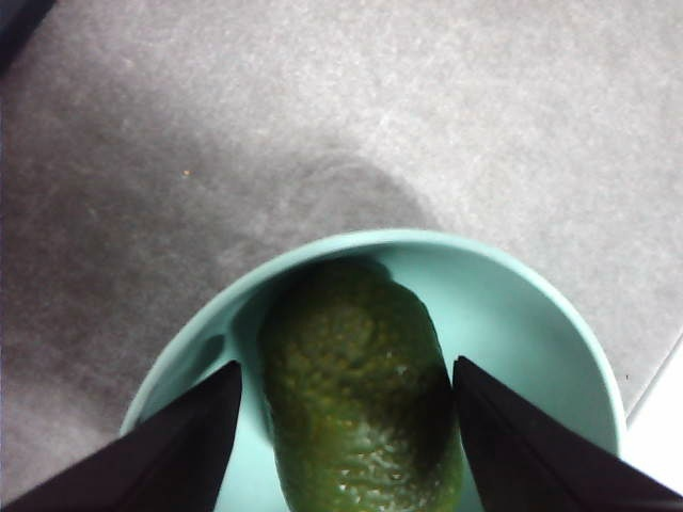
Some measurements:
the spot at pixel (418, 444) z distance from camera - 10 centimetres
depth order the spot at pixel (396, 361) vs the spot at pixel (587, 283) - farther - the spot at pixel (587, 283)
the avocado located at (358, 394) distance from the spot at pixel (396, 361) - 1 centimetre
